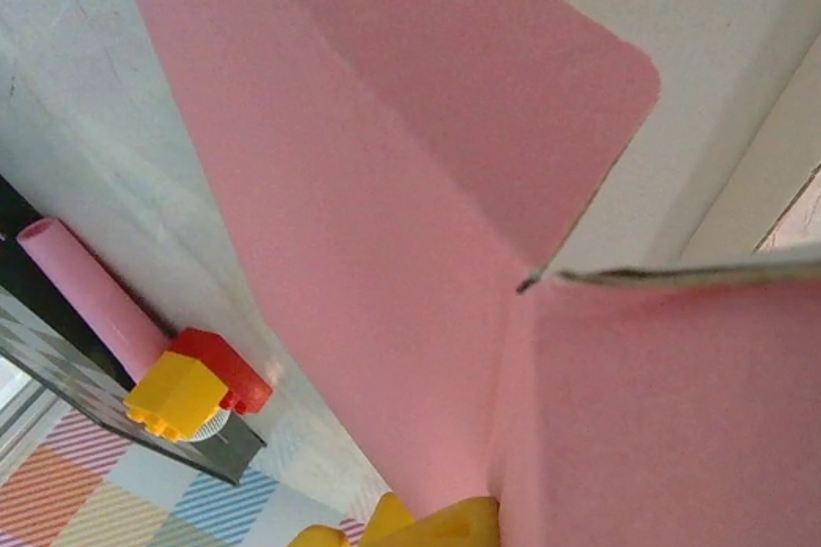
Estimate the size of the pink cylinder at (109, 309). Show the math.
Physical size ~ 10.3 cm
Edge pixels: (35, 222), (153, 361)
Size in the image = sqrt((153 - 35)**2 + (361 - 222)**2) = 182 px
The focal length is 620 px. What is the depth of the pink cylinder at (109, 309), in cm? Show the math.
Distance = focal length * physical size / size in the image = 620 * 10.3 / 182 = 35.1 cm
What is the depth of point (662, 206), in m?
0.157
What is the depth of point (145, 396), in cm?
35.6
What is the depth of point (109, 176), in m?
0.272
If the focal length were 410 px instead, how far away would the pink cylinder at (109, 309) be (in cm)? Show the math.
Distance = focal length * physical size / size in the image = 410 * 10.3 / 182 = 23.2 cm
